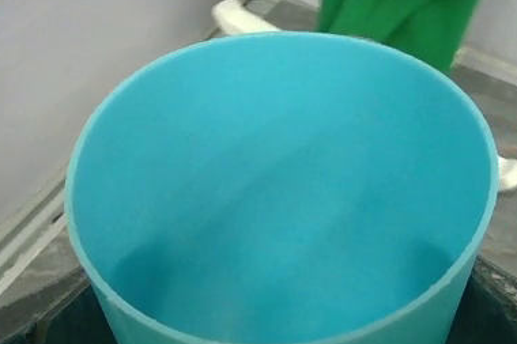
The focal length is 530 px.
depth at the blue cup at <282, 192>:
153 millimeters
